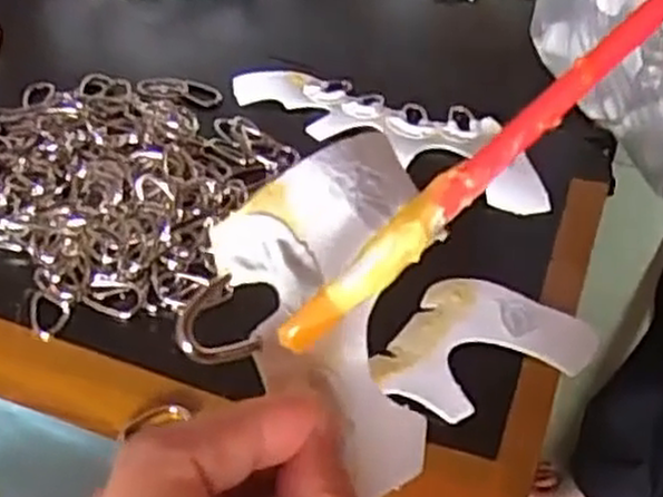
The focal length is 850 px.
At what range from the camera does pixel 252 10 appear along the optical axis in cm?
71.2

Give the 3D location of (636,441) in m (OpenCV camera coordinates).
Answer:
(0.403, 0.255, 1.114)

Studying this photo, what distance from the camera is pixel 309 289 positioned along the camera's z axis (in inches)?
8.17

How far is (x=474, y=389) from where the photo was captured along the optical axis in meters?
0.422

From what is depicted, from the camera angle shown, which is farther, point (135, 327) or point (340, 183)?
point (135, 327)

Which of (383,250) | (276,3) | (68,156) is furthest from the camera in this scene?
(276,3)

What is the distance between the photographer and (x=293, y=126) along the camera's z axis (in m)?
0.578

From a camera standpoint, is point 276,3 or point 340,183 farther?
point 276,3

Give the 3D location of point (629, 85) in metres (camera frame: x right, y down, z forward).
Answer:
(0.181, -0.099, 0.514)

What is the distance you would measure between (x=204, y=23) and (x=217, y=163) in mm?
188

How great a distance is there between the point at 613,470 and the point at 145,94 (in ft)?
2.740

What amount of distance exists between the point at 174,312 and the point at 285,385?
0.876 ft

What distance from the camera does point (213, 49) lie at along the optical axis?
0.657 meters

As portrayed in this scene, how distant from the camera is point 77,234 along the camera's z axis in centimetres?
46.8

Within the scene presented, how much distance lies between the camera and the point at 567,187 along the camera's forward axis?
55.7cm

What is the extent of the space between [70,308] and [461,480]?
0.714ft

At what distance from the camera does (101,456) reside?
0.383 meters

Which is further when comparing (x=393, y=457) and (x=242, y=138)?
(x=242, y=138)

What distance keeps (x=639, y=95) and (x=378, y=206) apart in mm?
342

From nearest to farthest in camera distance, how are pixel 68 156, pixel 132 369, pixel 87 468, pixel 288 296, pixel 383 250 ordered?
pixel 383 250 < pixel 288 296 < pixel 87 468 < pixel 132 369 < pixel 68 156

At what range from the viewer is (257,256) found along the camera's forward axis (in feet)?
0.657

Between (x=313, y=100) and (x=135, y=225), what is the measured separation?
7.06 inches

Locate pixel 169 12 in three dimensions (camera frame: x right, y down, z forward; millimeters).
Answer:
(-127, -185, 674)
